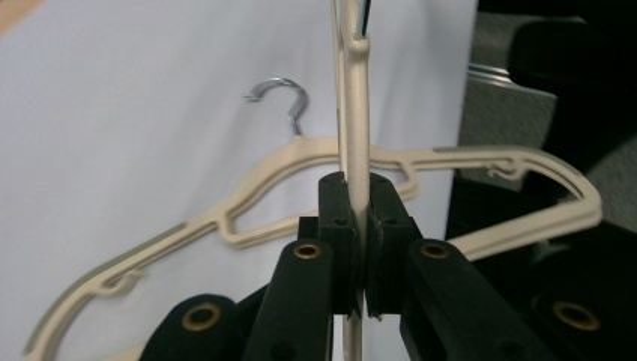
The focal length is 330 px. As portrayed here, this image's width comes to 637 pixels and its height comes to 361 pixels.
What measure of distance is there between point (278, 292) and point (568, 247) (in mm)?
282

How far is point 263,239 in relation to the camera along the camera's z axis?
0.241 metres

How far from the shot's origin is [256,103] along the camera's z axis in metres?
0.306

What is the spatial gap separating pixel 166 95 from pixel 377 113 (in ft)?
0.666

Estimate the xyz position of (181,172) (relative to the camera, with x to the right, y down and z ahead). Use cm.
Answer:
(-11.5, -0.7, 27.2)

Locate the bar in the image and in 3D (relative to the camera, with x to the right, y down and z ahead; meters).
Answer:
[353, 187], at (0.009, 0.002, 0.089)

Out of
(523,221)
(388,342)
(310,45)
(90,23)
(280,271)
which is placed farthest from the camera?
(90,23)

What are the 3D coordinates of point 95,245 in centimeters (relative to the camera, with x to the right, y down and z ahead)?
(-16.8, 4.9, 24.4)

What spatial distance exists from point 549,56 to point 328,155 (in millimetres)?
245

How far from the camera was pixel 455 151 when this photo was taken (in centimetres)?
26.9

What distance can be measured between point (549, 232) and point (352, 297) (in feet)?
0.719

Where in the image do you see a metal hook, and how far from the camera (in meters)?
[302,100], 0.305 meters

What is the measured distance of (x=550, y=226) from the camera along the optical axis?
23.5 centimetres

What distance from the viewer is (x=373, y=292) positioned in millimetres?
82

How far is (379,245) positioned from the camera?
0.261 ft

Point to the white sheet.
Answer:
(113,113)

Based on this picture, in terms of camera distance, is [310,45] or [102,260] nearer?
[102,260]

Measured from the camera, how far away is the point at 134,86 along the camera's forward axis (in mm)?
320

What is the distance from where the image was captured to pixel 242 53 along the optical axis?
0.338 m

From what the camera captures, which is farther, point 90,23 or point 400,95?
point 90,23
